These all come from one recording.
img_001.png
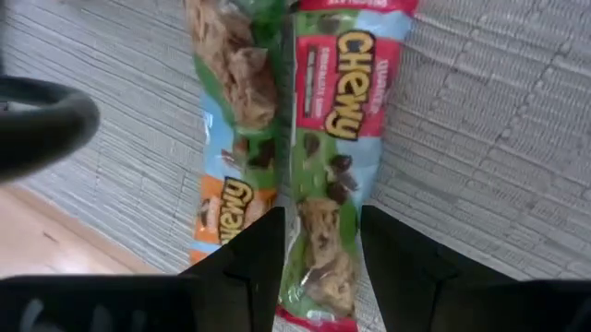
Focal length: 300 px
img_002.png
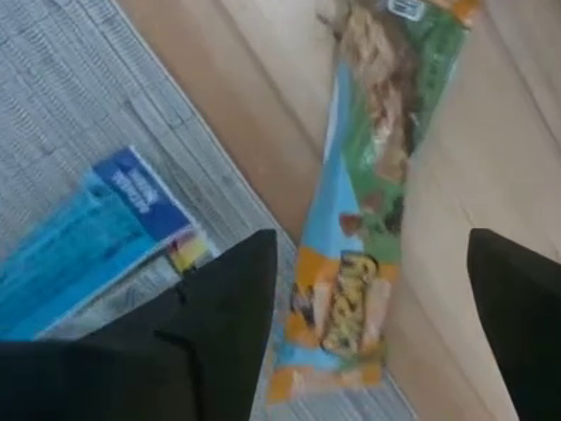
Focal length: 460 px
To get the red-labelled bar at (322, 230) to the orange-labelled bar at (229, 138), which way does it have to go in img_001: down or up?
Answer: Up
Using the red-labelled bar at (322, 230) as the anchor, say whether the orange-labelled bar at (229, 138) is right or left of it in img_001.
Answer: Left
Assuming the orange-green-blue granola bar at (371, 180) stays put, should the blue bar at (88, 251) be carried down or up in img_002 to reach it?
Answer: Up
